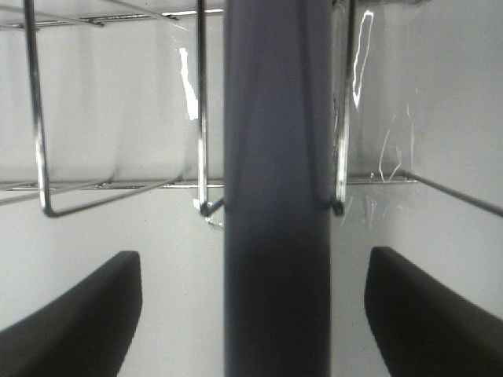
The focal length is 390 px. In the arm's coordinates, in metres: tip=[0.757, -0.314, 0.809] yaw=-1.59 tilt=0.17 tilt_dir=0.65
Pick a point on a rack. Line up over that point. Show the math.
Rack: pixel (42, 188)
Going straight down, the gripper lands at: (264, 200)
Error right in the picture ≈ -0.120 m
Error up in the picture ≈ 0.001 m
Picture right, in the arm's axes = (cos(yaw), sin(yaw)) = (cos(-1.59), sin(-1.59)) = (-0.019, -1.000)
Picture up, in the arm's axes = (-sin(yaw), cos(yaw)) = (1.000, -0.019)
Move = error right × picture right + error up × picture up = -0.120 × (-0.019, -1.000) + 0.001 × (1.000, -0.019) = (0.003, 0.120) m
Target = tip + move = (0.757, -0.314) + (0.003, 0.120) = (0.760, -0.194) m
Distance to move = √(0.003² + 0.120²) = 0.120 m
Lined up to begin with (within 0.02 m)? 0.120 ≥ 0.02, so no
